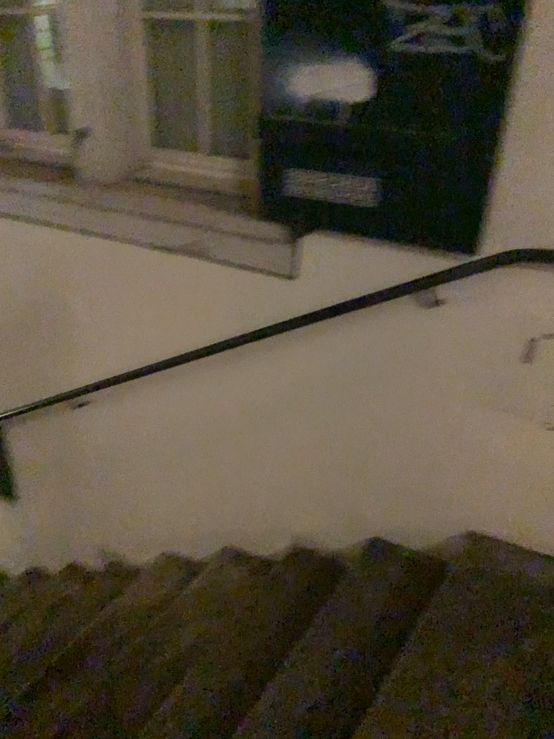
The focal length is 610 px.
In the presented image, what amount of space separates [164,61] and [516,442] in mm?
1620

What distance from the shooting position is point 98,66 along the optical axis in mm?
1953

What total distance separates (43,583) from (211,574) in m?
1.09

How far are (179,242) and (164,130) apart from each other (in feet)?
1.51

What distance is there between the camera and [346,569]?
203 centimetres

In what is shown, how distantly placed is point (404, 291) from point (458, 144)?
0.41 metres

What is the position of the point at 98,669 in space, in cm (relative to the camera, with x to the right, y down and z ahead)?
(-62, 108, 214)

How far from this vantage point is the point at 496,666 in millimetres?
1475

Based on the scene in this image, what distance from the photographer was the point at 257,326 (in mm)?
1950

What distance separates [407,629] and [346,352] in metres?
0.81

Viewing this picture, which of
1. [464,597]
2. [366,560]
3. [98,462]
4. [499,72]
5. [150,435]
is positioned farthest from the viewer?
[98,462]

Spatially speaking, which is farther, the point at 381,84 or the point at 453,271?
the point at 453,271

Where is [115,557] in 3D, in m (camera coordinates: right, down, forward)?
(-0.73, 0.88, 2.77)

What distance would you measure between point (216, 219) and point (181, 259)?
8.1 inches

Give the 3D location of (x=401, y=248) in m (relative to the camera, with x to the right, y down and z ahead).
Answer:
(0.33, -0.30, 1.61)

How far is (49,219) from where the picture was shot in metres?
2.11

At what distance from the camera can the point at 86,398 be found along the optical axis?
8.06ft

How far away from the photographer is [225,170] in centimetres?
200

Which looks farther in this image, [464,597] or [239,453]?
[239,453]

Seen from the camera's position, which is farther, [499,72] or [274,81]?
[274,81]

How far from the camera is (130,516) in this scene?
264 cm

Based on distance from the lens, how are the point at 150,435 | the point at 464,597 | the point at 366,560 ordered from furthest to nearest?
the point at 150,435, the point at 366,560, the point at 464,597

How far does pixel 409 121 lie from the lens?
1.44m
